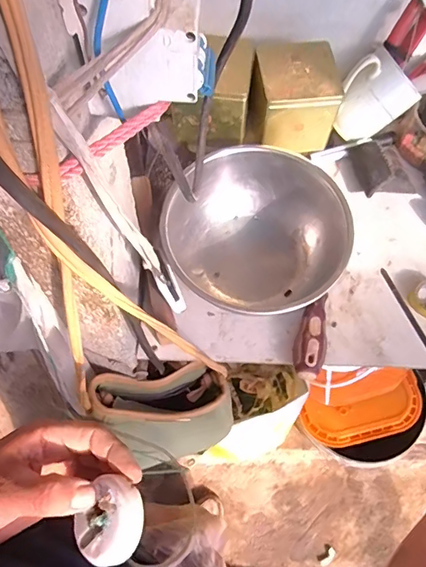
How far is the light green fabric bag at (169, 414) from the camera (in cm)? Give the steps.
Edge pixels: (90, 414), (233, 415)
True size ≈ 18.0 cm
Apparent size = √((233 − 90)² + (415 − 414)²) = 143 px
Focal length ≈ 440 px
Depth = focal length × true size ÷ apparent size = 440 × 18.0 ÷ 143 = 55.4 cm
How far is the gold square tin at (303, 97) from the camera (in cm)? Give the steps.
Edge pixels: (297, 42), (298, 153)
True size ≈ 12.7 cm
Apparent size = √((298 − 297)² + (153 − 42)²) = 111 px
Depth = focal length × true size ÷ apparent size = 440 × 12.7 ÷ 111 = 50.3 cm
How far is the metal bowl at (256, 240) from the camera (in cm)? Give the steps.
Edge pixels: (159, 228), (354, 228)
True size ≈ 22.1 cm
Apparent size = 354 − 159 = 195 px
Depth = focal length × true size ÷ apparent size = 440 × 22.1 ÷ 195 = 49.9 cm
